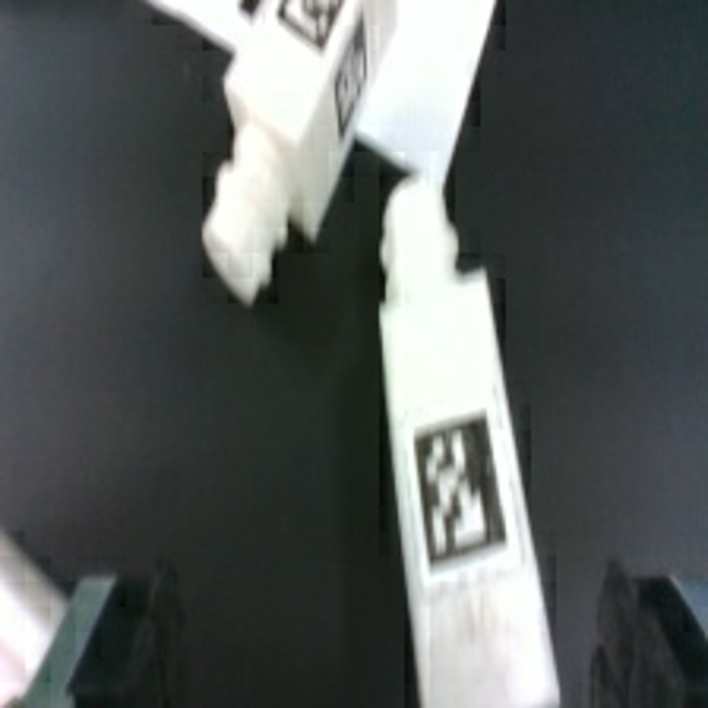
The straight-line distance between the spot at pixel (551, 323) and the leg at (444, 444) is 6 cm.
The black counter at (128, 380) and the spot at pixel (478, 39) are 15 cm apart.
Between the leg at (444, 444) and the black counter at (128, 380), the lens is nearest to the leg.
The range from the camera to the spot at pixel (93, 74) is 22 cm.
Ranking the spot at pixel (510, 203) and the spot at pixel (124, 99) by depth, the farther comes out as the spot at pixel (124, 99).
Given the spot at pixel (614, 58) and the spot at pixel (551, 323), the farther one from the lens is the spot at pixel (614, 58).
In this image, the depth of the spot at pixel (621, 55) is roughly 19 cm.
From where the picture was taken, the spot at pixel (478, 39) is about 20 cm away.
